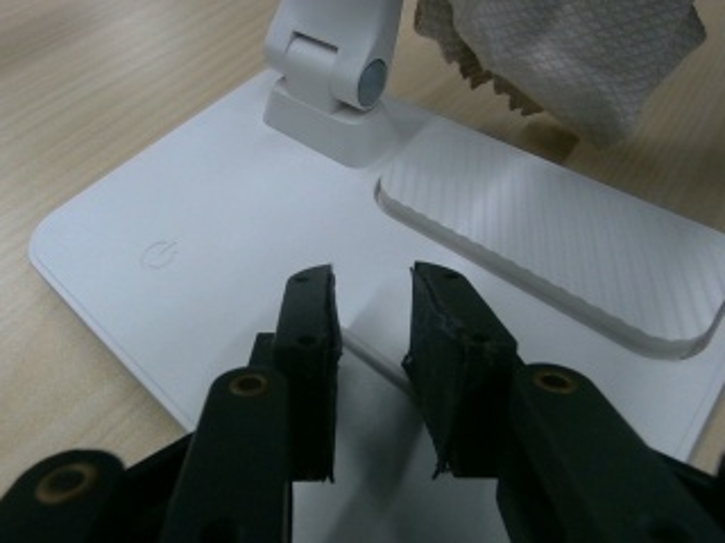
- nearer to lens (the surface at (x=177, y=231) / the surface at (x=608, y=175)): the surface at (x=177, y=231)
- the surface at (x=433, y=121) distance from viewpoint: 164 mm
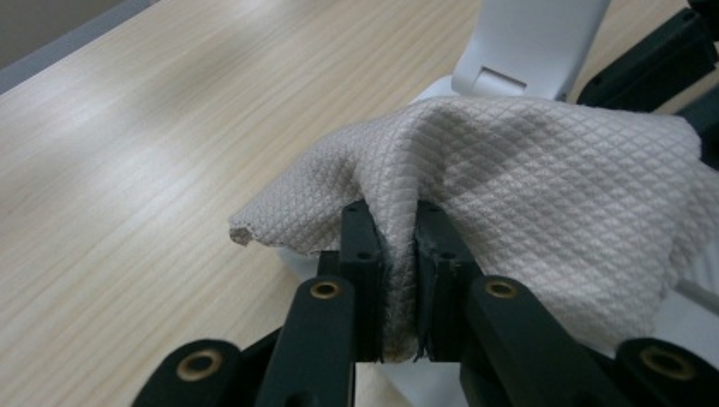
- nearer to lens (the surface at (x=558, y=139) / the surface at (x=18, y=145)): the surface at (x=558, y=139)
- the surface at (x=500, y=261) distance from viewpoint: 90 mm
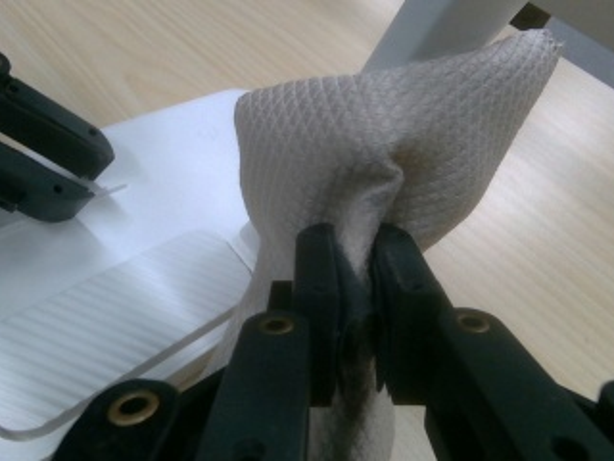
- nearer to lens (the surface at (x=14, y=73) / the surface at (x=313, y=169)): the surface at (x=313, y=169)
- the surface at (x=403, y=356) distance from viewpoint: 74 mm
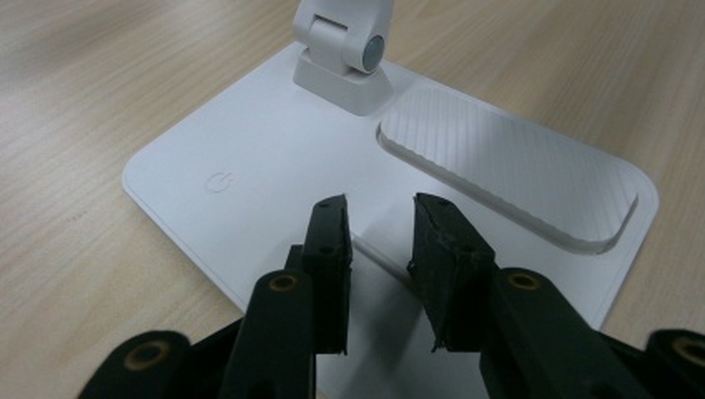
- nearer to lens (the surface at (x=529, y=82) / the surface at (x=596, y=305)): the surface at (x=596, y=305)
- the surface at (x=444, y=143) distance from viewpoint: 132 mm
